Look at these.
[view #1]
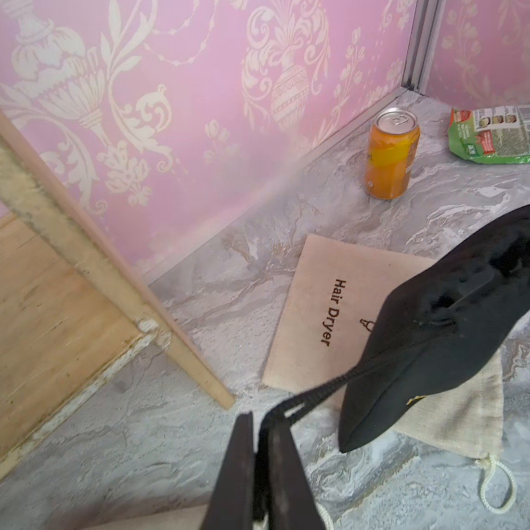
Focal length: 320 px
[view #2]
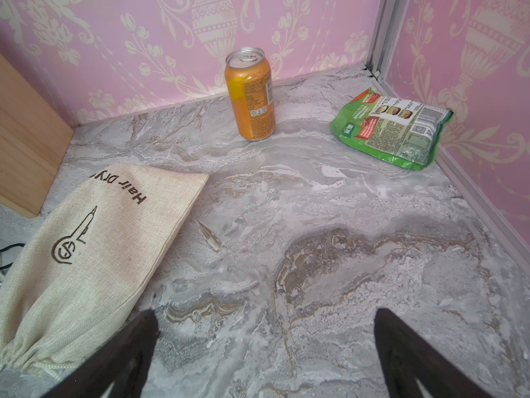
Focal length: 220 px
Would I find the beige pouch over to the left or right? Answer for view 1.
Right
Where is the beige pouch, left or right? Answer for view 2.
Left
